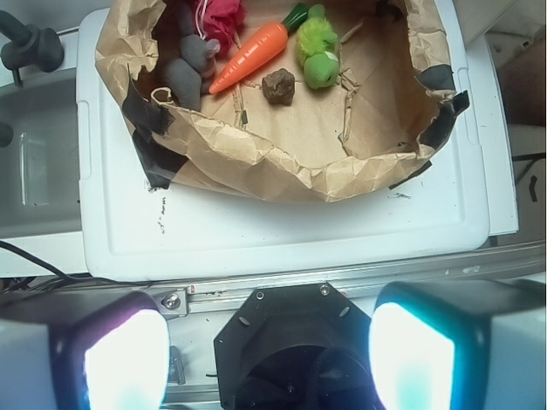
Q: From the small lumpy dark brown rock at x=279, y=86, how far is the surface at x=279, y=86?
A: 1 mm
Q: how far away is the surface at x=272, y=114 from the camera in this shot
A: 304 mm
Q: What's the camera's distance to the surface at x=279, y=86?
A: 284 mm
Q: How far off is the surface at x=272, y=114 from the surface at x=39, y=267?
A: 330 mm
Q: Quick one: depth of the small lumpy dark brown rock at x=279, y=86?
A: 284 mm
